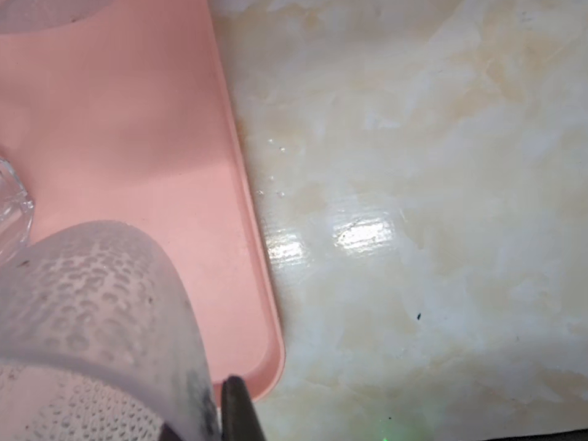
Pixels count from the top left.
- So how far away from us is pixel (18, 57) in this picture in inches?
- approximately 6.9 inches
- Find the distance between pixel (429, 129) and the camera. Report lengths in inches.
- approximately 8.3 inches
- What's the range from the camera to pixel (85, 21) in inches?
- approximately 6.8 inches
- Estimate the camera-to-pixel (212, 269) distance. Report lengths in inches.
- approximately 8.8 inches
